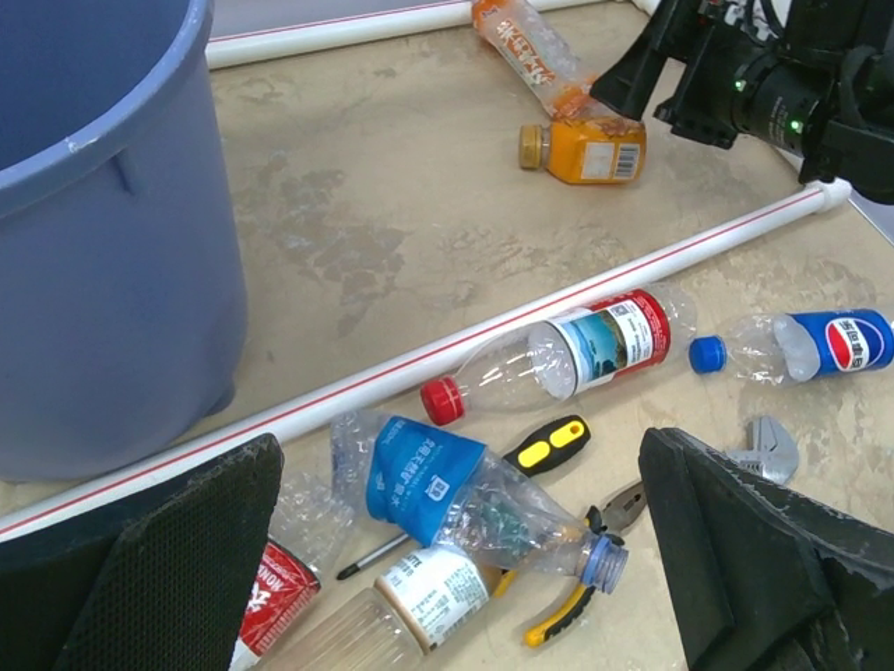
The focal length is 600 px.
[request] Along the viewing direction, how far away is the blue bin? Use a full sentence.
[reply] The picture puts the blue bin at a depth of 8.8 inches.
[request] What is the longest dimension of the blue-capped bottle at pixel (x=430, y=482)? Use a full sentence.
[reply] In real life, the blue-capped bottle at pixel (x=430, y=482) is about 7.5 inches long.
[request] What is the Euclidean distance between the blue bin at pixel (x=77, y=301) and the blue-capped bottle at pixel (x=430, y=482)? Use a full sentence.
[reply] The blue bin at pixel (x=77, y=301) and the blue-capped bottle at pixel (x=430, y=482) are 8.4 inches apart.
